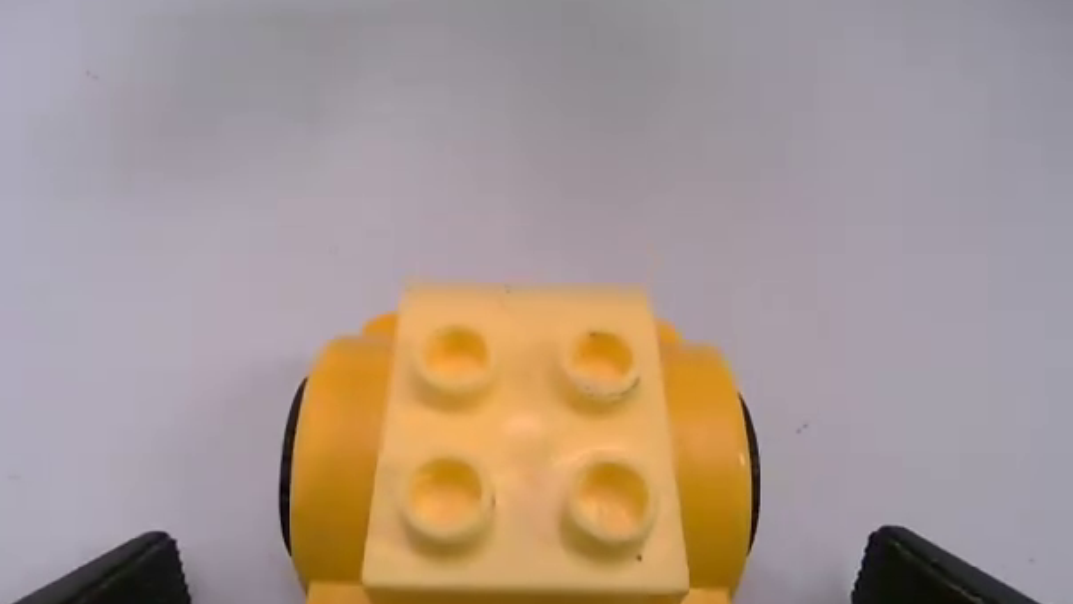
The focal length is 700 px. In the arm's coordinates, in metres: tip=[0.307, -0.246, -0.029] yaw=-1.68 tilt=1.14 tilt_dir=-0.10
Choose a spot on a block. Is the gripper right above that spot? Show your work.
Block: at (526, 516)
Spot straight below the gripper: (523, 569)
Offset right in the image ≈ 0.002 m
Offset up in the image ≈ -0.005 m, ignoring height (the point only appears above the landing spot because of the viewpoint)
Image right, in the arm's axes = (cos(yaw), sin(yaw)) = (cos(-1.68), sin(-1.68)) = (-0.109, -0.994)
Image up, in the arm's axes = (-sin(yaw), cos(yaw)) = (0.994, -0.109)
Move = offset right × image right + offset up × image up = 0.002 × (-0.109, -0.994) + (-0.005) × (0.994, -0.109) = (-0.005, -0.001) m
Target = tip + move = (0.307, -0.246) + (-0.005, -0.001) = (0.302, -0.247) m
Distance to move = √((-0.005)² + (-0.001)²) = 0.005 m
Lined up (within 0.02 m)? 0.005 < 0.02, so yes
